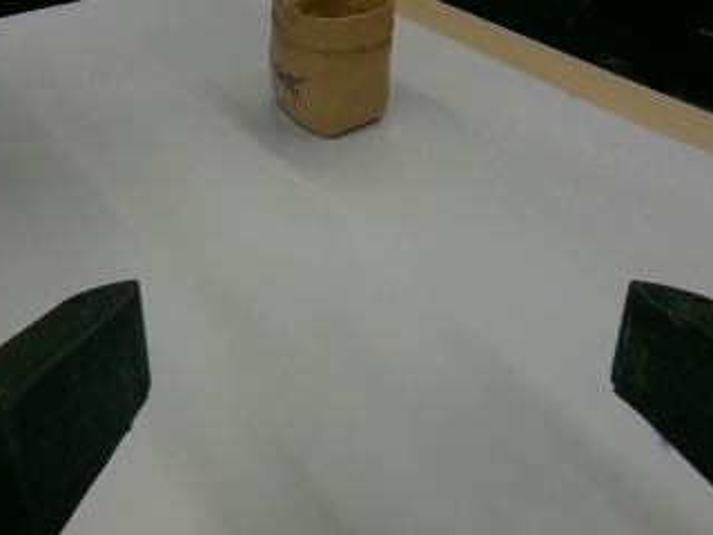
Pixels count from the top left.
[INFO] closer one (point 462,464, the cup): Point 462,464.
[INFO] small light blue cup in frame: False.
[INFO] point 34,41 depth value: 40 cm.
